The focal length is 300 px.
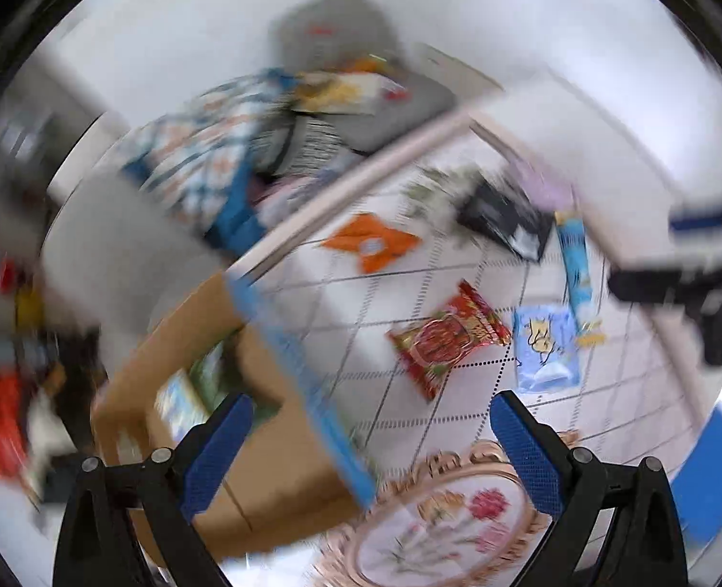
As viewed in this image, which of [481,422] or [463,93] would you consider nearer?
[481,422]

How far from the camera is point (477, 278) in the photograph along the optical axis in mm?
316

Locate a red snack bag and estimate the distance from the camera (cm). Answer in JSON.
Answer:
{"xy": [444, 338], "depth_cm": 30.4}

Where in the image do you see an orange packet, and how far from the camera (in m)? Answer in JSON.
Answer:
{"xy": [370, 242], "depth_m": 0.352}

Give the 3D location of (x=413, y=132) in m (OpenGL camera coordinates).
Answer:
(0.144, 0.459, -0.737)

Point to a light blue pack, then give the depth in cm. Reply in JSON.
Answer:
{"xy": [545, 348], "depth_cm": 27.8}

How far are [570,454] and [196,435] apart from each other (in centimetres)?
11.3

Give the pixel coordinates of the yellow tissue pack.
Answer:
(176, 408)

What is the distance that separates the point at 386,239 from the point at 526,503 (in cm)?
35.8

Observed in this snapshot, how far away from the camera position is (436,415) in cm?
28.3

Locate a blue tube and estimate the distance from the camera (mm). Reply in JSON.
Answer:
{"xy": [576, 269], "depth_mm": 284}

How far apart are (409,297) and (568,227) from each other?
9.24 inches

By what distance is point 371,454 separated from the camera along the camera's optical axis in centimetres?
28.3

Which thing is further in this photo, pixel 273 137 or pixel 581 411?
pixel 273 137

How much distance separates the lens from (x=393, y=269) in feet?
1.106

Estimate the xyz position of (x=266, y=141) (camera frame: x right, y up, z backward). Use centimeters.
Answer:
(-25.2, 40.7, -68.3)

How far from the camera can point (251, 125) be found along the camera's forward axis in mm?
638

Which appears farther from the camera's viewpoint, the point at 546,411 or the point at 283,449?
the point at 283,449

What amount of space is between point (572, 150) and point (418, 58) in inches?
26.98

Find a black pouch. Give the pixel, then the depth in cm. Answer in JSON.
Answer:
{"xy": [507, 218], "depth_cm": 31.5}

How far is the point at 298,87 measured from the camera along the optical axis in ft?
2.437

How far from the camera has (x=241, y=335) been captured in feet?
1.110

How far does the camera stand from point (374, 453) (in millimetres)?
282
